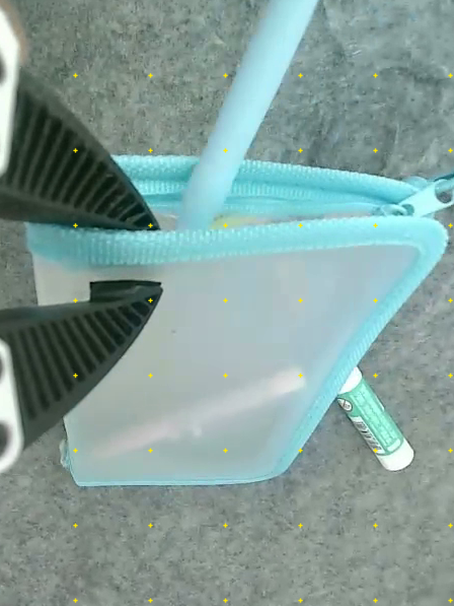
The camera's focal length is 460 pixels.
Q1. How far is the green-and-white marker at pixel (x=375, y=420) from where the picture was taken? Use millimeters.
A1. 252mm

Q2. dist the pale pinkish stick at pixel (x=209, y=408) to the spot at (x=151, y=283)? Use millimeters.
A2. 121mm

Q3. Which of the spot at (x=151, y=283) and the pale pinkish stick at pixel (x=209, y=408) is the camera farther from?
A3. the pale pinkish stick at pixel (x=209, y=408)

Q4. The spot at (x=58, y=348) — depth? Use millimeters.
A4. 90mm

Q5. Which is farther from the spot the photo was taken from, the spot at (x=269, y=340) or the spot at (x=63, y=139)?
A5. the spot at (x=269, y=340)

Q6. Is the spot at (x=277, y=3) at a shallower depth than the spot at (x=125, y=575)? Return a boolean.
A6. true

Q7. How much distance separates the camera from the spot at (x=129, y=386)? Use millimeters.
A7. 221mm

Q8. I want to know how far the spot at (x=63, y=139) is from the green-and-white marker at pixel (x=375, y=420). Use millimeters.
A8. 221mm

